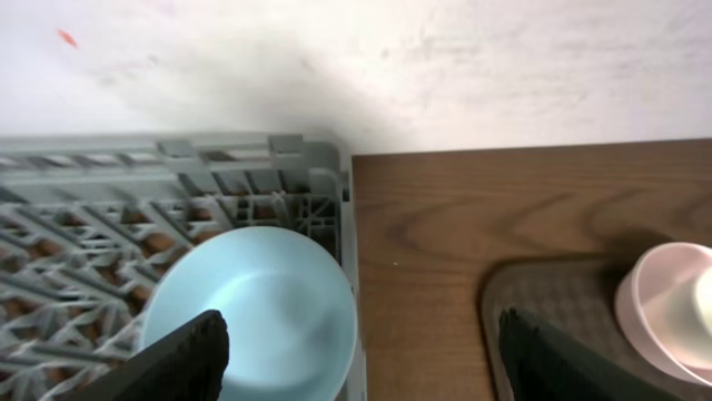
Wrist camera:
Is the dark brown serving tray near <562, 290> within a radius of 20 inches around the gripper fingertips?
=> yes
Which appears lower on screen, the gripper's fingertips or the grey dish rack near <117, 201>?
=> the gripper's fingertips
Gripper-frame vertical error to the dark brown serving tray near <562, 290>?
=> 6.1 inches down
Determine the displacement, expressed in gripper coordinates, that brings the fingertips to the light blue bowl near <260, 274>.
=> 2.6 inches left, 3.2 inches down and 5.1 inches forward
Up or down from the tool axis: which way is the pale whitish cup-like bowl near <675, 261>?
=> down
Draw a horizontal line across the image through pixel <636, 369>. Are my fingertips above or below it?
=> above
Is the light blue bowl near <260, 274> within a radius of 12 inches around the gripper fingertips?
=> yes
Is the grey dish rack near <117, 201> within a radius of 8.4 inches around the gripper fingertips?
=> no
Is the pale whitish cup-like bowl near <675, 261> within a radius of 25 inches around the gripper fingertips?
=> yes
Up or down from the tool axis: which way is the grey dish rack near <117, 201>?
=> down
